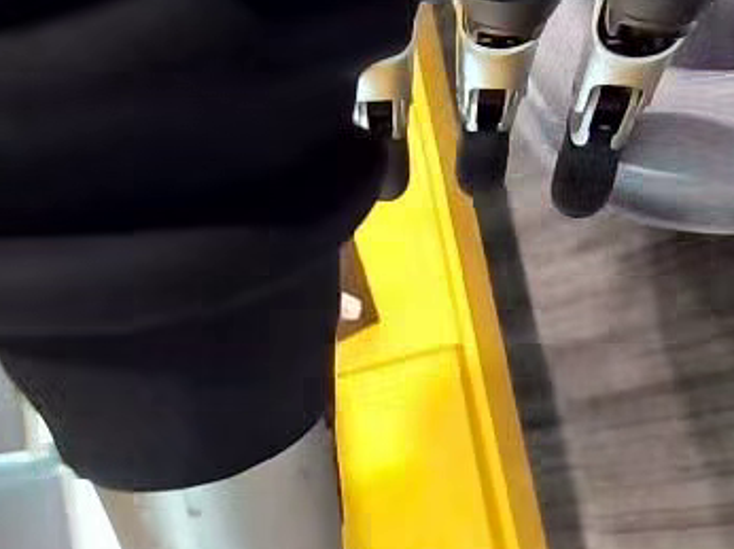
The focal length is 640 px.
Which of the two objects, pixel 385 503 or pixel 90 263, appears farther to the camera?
pixel 385 503

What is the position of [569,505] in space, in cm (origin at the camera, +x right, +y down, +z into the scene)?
(21.3, 24.2, 64.3)

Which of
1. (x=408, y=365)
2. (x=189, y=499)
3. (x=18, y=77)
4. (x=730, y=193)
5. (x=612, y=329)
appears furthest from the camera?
(x=612, y=329)

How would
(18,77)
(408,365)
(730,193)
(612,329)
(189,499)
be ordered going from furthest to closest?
1. (612,329)
2. (408,365)
3. (730,193)
4. (189,499)
5. (18,77)

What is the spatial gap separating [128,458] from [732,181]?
0.531 ft

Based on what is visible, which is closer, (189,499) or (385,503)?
(189,499)

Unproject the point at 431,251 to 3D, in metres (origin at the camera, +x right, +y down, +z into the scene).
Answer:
(0.054, -0.019, 0.527)

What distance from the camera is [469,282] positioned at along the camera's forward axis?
531 mm

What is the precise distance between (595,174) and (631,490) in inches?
21.76

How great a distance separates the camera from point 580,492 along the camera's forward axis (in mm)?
639

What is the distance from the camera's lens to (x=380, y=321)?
546mm

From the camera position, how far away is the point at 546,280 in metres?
0.687

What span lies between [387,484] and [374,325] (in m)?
0.137

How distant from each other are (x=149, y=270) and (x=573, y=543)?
68.7 cm

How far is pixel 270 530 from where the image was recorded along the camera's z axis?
75 mm

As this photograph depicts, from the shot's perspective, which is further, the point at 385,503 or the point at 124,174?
the point at 385,503

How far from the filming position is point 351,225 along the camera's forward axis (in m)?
0.065

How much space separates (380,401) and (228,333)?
19.31 inches

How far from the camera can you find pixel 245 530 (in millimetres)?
73

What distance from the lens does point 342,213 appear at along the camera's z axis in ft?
0.209

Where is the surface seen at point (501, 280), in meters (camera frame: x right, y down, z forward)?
(0.153, 0.007, 0.721)

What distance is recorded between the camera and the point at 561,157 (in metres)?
0.161
